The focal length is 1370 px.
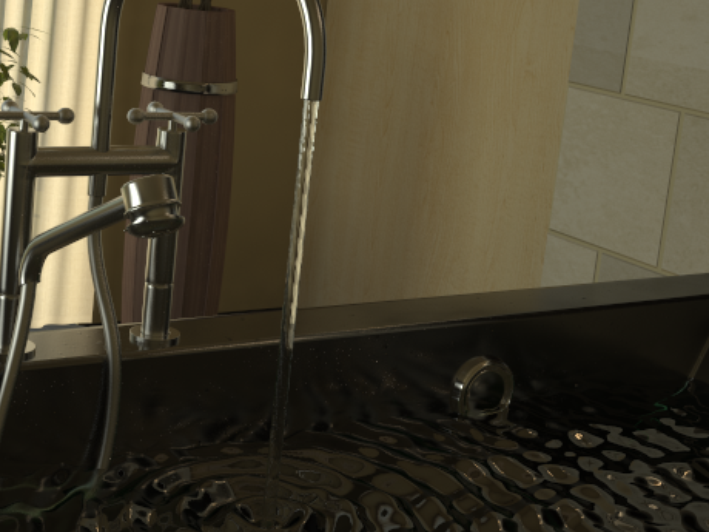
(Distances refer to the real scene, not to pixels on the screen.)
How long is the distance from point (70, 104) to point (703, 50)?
71.6 inches

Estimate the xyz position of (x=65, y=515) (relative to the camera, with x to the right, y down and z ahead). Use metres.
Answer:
(-0.27, 0.23, 1.29)

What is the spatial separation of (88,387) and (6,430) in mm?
91

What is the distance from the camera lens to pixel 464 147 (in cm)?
357

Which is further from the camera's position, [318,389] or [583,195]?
[583,195]

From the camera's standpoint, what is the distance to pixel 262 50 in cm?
397

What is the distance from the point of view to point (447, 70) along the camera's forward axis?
11.8ft

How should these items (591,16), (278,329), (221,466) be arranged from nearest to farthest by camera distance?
(221,466) < (278,329) < (591,16)

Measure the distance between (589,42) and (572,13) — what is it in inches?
20.3

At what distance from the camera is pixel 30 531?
1.25 metres

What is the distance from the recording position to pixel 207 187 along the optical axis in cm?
306

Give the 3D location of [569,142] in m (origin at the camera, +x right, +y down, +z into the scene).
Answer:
(0.44, -0.25, 2.79)

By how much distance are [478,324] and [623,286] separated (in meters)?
0.32

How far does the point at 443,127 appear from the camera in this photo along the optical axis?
3.63 metres

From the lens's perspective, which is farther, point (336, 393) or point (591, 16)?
point (591, 16)

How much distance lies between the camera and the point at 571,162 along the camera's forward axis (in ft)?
9.15

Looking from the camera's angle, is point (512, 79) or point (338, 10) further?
point (338, 10)

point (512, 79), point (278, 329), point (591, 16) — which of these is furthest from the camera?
point (512, 79)

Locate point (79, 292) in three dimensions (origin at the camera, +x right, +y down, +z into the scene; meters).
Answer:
(-0.77, 0.07, 3.81)

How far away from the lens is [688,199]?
2.54 m

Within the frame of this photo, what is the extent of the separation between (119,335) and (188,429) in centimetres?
12

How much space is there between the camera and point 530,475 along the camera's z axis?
1.52 meters

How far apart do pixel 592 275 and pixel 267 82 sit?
5.10 ft
